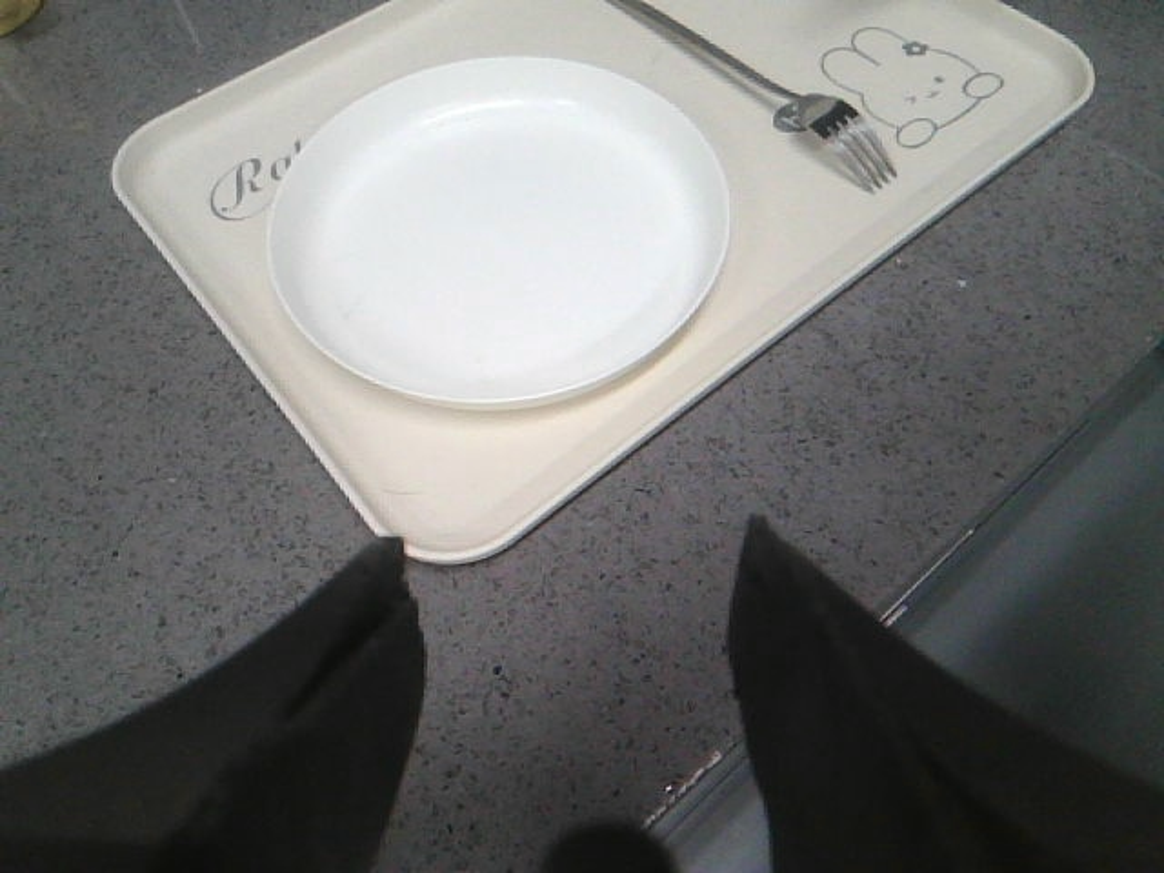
how wide would u say the plate located at 499,231 is
Report lengths in centimeters.
Answer: 18
